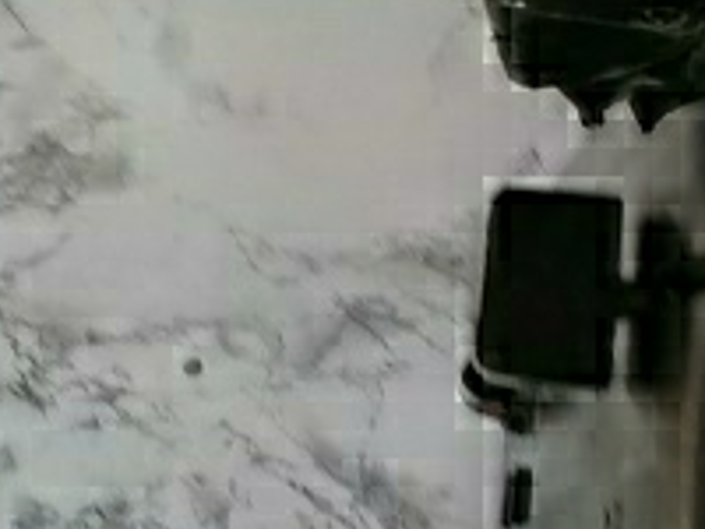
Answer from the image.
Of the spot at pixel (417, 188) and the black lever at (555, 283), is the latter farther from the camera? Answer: no
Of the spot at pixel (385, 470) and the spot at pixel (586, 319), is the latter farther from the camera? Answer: no
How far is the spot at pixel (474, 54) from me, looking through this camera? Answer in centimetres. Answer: approximately 39 cm
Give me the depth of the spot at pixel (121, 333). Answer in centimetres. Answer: approximately 35 cm
